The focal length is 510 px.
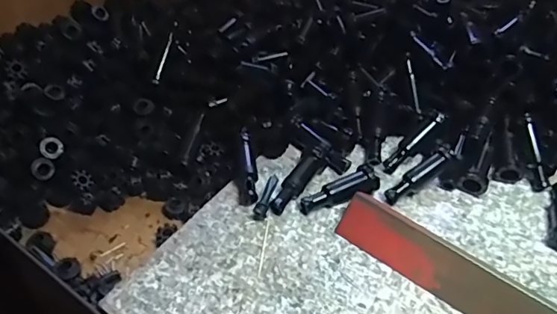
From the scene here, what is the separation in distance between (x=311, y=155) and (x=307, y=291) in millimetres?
120

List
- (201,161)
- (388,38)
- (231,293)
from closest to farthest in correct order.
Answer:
(231,293) < (201,161) < (388,38)

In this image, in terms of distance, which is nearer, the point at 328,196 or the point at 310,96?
the point at 328,196

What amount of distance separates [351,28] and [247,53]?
0.363ft

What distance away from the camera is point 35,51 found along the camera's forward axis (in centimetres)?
48.4

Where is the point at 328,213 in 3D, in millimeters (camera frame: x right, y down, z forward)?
(41, 46, 419)

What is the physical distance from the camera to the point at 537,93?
48.4 cm

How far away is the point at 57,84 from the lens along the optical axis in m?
0.462

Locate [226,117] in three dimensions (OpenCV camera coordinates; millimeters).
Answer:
(-48, -37, 475)

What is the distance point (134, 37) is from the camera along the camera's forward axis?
19.92 inches

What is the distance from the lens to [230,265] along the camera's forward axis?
1.242 ft

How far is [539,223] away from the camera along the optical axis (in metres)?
0.428

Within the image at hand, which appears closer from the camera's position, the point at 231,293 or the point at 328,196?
the point at 231,293

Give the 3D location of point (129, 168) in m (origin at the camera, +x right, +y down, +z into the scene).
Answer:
(-0.129, 0.010, 0.443)

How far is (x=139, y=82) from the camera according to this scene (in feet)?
1.594

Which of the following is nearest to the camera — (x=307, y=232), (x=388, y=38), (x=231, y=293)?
(x=231, y=293)

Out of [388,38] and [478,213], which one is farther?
[388,38]

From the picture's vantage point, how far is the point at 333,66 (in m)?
0.505

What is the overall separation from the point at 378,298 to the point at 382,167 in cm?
13.0

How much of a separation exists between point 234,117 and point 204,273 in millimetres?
159

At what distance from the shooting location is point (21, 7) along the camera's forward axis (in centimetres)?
48.2

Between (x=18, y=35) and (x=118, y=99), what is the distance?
115 mm

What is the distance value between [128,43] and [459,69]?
326mm
